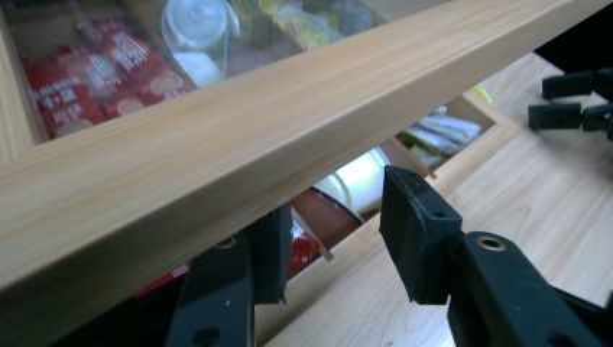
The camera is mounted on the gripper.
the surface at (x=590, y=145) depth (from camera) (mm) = 310
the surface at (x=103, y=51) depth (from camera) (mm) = 172
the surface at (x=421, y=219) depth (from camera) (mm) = 74
